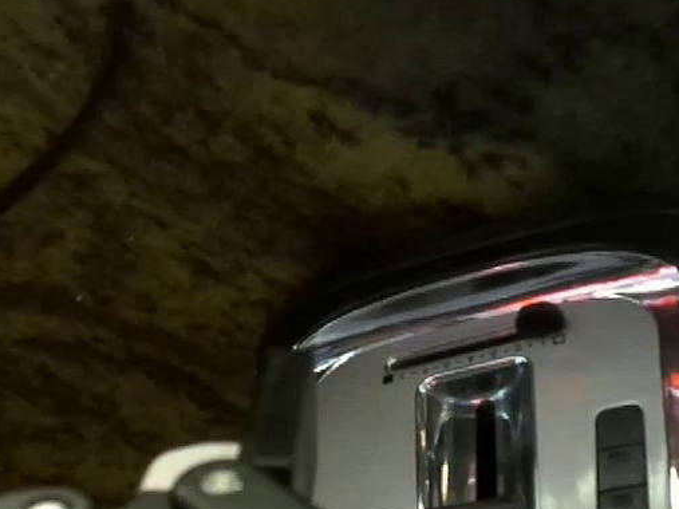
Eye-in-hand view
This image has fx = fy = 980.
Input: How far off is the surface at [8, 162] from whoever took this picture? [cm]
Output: 33 cm
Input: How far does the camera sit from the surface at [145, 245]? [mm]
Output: 348 mm
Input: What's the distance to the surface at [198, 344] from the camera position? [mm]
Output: 377 mm
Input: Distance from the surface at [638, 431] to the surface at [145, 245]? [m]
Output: 0.18 m
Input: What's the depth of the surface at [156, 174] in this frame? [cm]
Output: 33 cm
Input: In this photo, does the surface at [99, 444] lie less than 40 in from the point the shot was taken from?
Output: Yes
